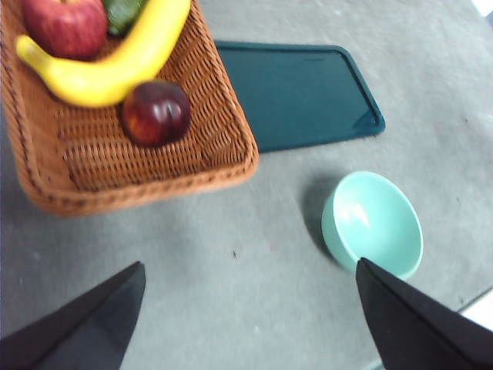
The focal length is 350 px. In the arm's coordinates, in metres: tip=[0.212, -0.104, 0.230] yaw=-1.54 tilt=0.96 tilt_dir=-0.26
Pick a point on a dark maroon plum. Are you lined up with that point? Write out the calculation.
Dark maroon plum: pixel (156, 112)
Going straight down, the gripper lands at: (158, 343)
Error right in the picture ≈ -0.038 m
Error up in the picture ≈ 0.174 m
Picture right, in the arm's axes = (cos(yaw), sin(yaw)) = (cos(-1.54), sin(-1.54)) = (0.031, -1.000)
Picture up, in the arm's axes = (-sin(yaw), cos(yaw)) = (1.000, 0.031)
Move = error right × picture right + error up × picture up = -0.038 × (0.031, -1.000) + 0.174 × (1.000, 0.031) = (0.173, 0.043) m
Goal = tip + move = (0.212, -0.104) + (0.173, 0.043) = (0.385, -0.061) m
Length of the move = √(0.173² + 0.043²) = 0.178 m
Lined up (within 0.02 m)? 0.178 ≥ 0.02, so no
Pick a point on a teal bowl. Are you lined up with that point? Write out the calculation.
Teal bowl: pixel (372, 223)
Going straight down, the gripper lands at: (158, 343)
Error right in the picture ≈ 0.249 m
Error up in the picture ≈ 0.151 m
Picture right, in the arm's axes = (cos(yaw), sin(yaw)) = (cos(-1.54), sin(-1.54)) = (0.031, -1.000)
Picture up, in the arm's axes = (-sin(yaw), cos(yaw)) = (1.000, 0.031)
Move = error right × picture right + error up × picture up = 0.249 × (0.031, -1.000) + 0.151 × (1.000, 0.031) = (0.159, -0.244) m
Goal = tip + move = (0.212, -0.104) + (0.159, -0.244) = (0.371, -0.348) m
Length of the move = √(0.159² + (-0.244)²) = 0.291 m
Lined up (within 0.02 m)? 0.291 ≥ 0.02, so no
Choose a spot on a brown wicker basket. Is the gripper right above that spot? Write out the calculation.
Brown wicker basket: pixel (146, 174)
Going straight down, the gripper lands at: (158, 343)
Error right in the picture ≈ -0.034 m
Error up in the picture ≈ 0.149 m
Picture right, in the arm's axes = (cos(yaw), sin(yaw)) = (cos(-1.54), sin(-1.54)) = (0.031, -1.000)
Picture up, in the arm's axes = (-sin(yaw), cos(yaw)) = (1.000, 0.031)
Move = error right × picture right + error up × picture up = -0.034 × (0.031, -1.000) + 0.149 × (1.000, 0.031) = (0.148, 0.039) m
Goal = tip + move = (0.212, -0.104) + (0.148, 0.039) = (0.360, -0.065) m
Length of the move = √(0.148² + 0.039²) = 0.153 m
Lined up (within 0.02 m)? 0.153 ≥ 0.02, so no
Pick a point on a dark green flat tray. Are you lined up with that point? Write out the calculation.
Dark green flat tray: pixel (296, 93)
Going straight down, the gripper lands at: (158, 343)
Error right in the picture ≈ 0.144 m
Error up in the picture ≈ 0.325 m
Picture right, in the arm's axes = (cos(yaw), sin(yaw)) = (cos(-1.54), sin(-1.54)) = (0.031, -1.000)
Picture up, in the arm's axes = (-sin(yaw), cos(yaw)) = (1.000, 0.031)
Move = error right × picture right + error up × picture up = 0.144 × (0.031, -1.000) + 0.325 × (1.000, 0.031) = (0.329, -0.134) m
Goal = tip + move = (0.212, -0.104) + (0.329, -0.134) = (0.541, -0.238) m
Length of the move = √(0.329² + (-0.134)²) = 0.355 m
Lined up (within 0.02 m)? 0.355 ≥ 0.02, so no
